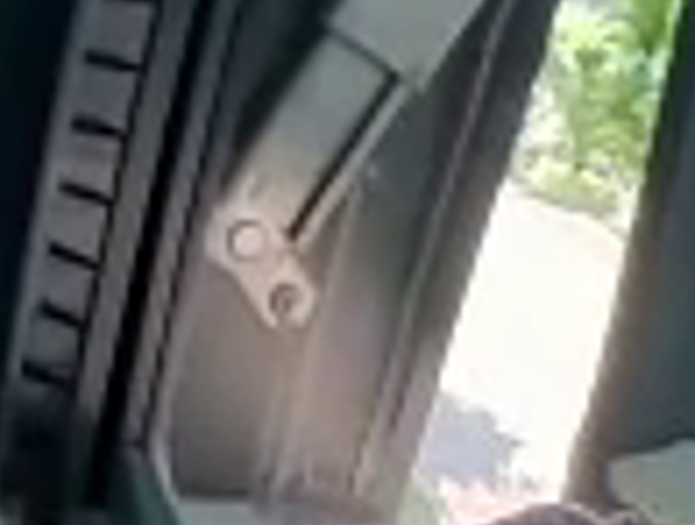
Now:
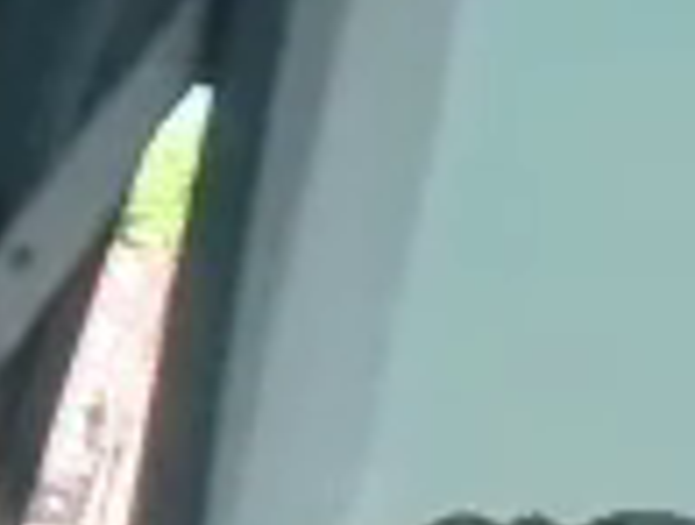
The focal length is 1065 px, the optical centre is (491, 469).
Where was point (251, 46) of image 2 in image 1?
out of view
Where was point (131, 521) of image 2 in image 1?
[613, 333]
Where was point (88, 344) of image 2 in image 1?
[556, 53]
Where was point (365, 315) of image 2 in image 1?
out of view
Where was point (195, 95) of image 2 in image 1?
out of view
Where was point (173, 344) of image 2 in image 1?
out of view
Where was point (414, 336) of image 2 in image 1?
out of view
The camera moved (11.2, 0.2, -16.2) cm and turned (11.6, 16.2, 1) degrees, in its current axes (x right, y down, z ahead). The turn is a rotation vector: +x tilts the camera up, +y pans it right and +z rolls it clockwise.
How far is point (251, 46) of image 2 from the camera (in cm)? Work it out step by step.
Match in image 1: out of view, so can't triangulate
Estimated depth ≈ 41.9 cm
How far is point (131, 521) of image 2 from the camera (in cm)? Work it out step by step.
Match in image 1: (613, 333)
Lens distortion: too large to triangulate
Estimated depth ≈ 46.5 cm
